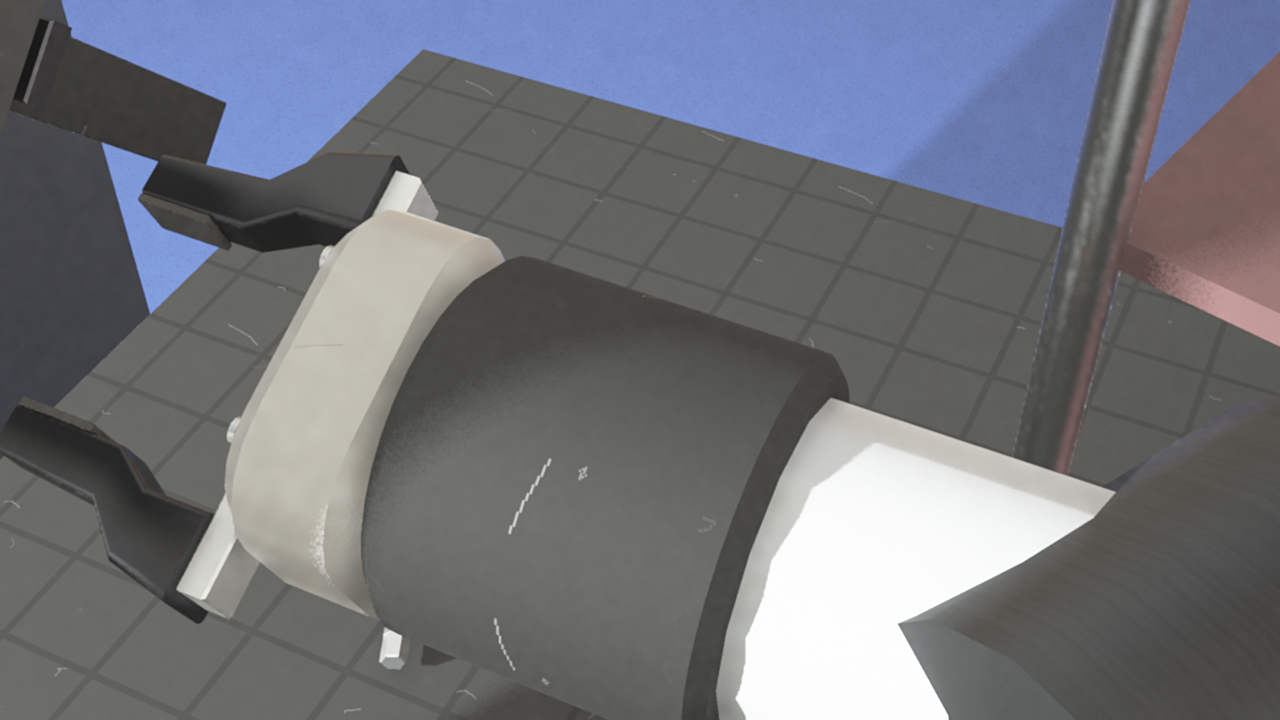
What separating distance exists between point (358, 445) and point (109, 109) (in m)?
0.164

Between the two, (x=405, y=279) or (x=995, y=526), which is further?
(x=405, y=279)

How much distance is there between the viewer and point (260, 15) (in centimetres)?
250.1

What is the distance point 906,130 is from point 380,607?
208.1 cm

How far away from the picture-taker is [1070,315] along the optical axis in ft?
1.094

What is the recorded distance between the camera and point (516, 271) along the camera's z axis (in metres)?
0.279

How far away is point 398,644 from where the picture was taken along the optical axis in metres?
0.557

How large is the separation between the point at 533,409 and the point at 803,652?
55 mm

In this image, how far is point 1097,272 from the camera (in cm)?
32.5

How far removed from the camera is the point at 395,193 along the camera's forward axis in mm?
311

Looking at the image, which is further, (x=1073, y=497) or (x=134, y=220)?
(x=134, y=220)

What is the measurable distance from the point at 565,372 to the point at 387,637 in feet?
1.053

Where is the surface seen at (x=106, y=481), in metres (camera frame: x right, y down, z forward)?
(-0.095, 0.022, 0.296)

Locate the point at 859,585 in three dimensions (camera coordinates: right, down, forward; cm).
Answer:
(3.3, 3.3, 24.7)

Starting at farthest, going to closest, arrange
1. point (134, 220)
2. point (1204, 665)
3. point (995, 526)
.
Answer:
point (134, 220), point (995, 526), point (1204, 665)

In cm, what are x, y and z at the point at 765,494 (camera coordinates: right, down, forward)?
(1.9, 2.0, 24.9)

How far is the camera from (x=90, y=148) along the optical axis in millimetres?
1023

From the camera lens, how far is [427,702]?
0.557 metres

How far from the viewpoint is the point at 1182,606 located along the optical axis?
0.228 meters

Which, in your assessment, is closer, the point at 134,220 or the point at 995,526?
the point at 995,526

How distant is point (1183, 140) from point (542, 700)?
1.919m

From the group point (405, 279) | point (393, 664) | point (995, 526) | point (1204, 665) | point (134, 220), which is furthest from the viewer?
point (134, 220)

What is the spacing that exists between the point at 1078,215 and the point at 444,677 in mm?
319
